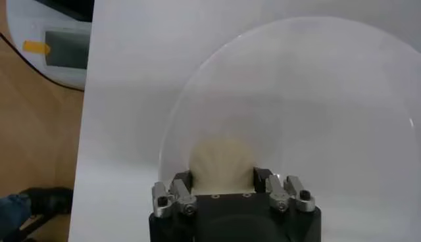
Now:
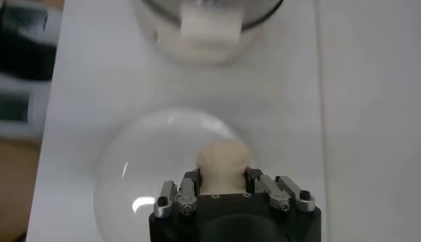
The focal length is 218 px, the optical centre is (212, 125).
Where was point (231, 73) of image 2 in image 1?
out of view
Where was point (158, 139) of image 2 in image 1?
[270, 93]
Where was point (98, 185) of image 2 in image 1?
[168, 164]
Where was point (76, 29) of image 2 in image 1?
out of view
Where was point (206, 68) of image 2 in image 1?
out of view
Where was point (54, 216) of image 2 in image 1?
[104, 204]
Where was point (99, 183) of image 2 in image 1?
[170, 162]
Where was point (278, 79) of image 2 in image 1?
out of view
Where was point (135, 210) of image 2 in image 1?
hidden
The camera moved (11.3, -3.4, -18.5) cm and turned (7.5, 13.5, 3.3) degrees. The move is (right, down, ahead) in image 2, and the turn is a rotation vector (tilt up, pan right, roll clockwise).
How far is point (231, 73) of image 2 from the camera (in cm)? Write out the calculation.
In image 1: out of view, so can't triangulate
Depth ≈ 49.2 cm
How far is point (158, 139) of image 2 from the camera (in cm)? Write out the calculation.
In image 1: (270, 93)
Lens distortion: small
With the camera's turn undone = (270, 93) rotated by (-7.5, -13.5, -3.3) degrees = (216, 121)
Parallax in x = 216 - 158 = 58 px
Pixels from centre = 216 - 212 = 4 px
Depth = (focal length * move right - pixels from centre * move ahead) / parallax = (218 * 11.3 - 4 * (-18.5)) / 58 = (2463.4 - (-74)) / 58 = 2537.4 / 58 = 43.7 cm
